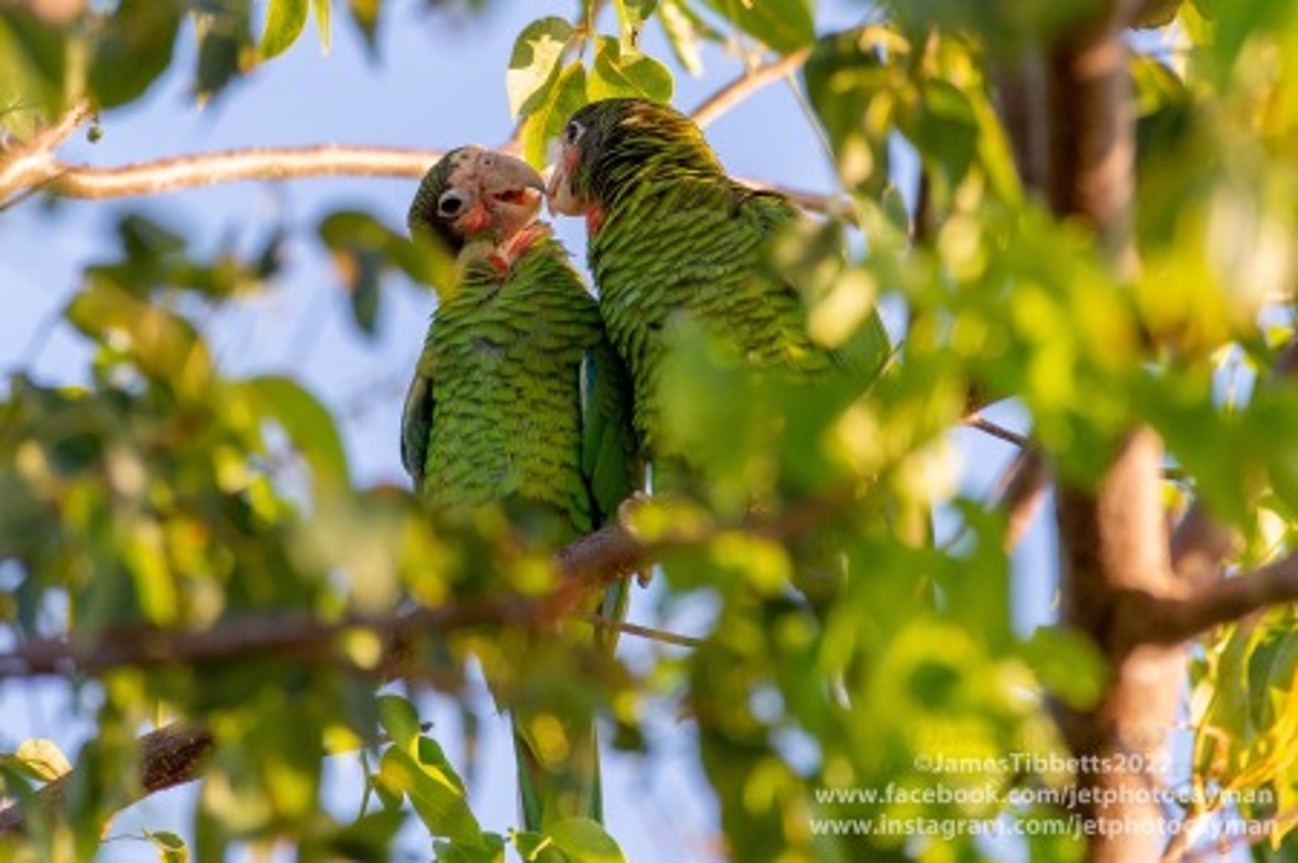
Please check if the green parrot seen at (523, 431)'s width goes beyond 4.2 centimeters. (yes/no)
yes
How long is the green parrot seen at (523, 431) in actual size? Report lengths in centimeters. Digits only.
30
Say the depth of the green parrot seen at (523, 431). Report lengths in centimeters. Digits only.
137
